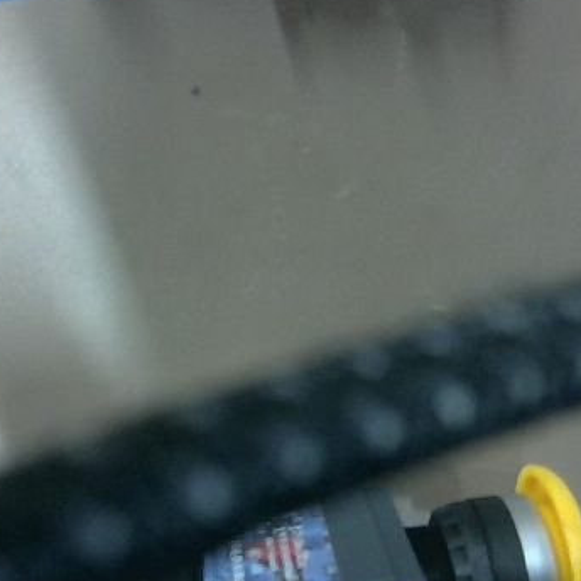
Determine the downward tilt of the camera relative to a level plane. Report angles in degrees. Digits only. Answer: 74
